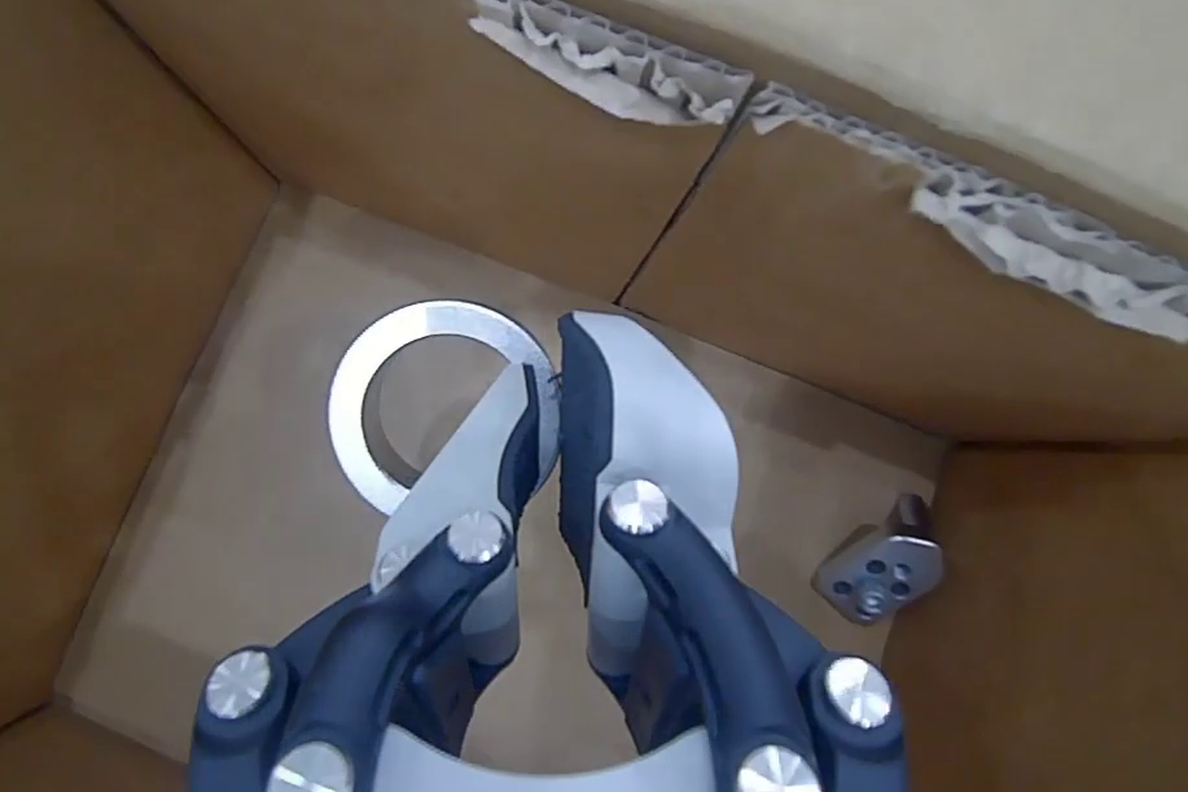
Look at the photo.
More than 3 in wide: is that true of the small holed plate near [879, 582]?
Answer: No
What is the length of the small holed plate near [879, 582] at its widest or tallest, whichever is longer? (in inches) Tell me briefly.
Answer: 1.8 in.
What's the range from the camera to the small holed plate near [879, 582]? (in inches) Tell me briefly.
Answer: Maybe 8.6 in.
